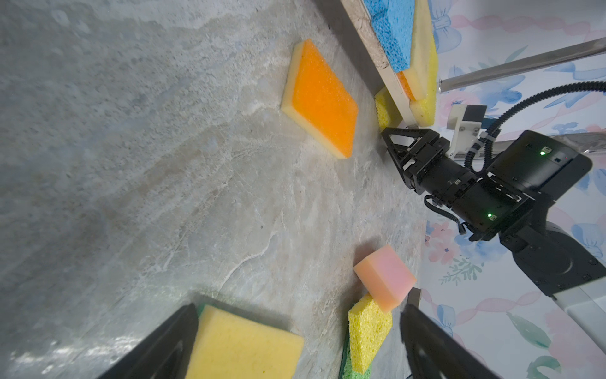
Which lies nearer to the arm's fingertips, the smaller yellow sponge near 388,113 or the tan-yellow sponge near 369,321? Answer: The tan-yellow sponge.
The blue sponge near 392,21 is the target. How far do I shift sideways and vertically to align? Answer: 92 mm right and 135 mm up.
How far from the tips of my gripper is the pink sponge near 388,279? Answer: Roughly 260 mm.
In the direction the gripper is pointing, how far off is the blue sponge near 392,21? Answer: Roughly 184 mm.
